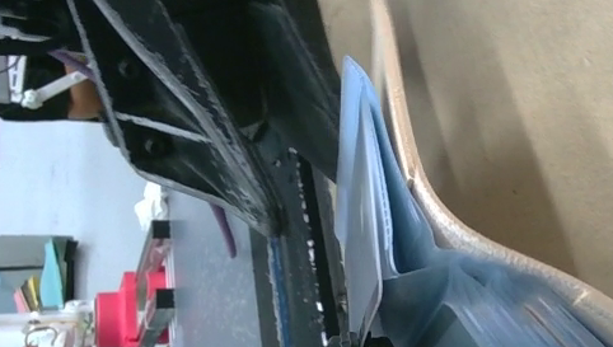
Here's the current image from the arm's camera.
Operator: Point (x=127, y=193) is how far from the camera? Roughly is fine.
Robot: About 2897 millimetres
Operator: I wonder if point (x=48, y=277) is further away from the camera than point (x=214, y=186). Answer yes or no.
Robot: Yes
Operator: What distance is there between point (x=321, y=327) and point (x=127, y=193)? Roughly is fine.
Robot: About 2724 millimetres
